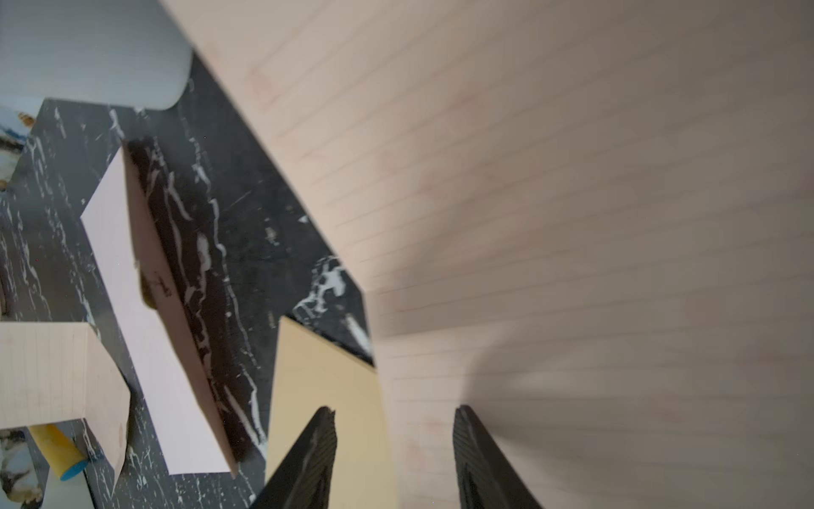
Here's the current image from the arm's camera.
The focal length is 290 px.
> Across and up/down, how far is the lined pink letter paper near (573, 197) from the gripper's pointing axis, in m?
Go 0.048 m right and 0.067 m up.
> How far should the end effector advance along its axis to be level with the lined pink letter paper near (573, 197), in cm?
Estimated 1.3 cm.
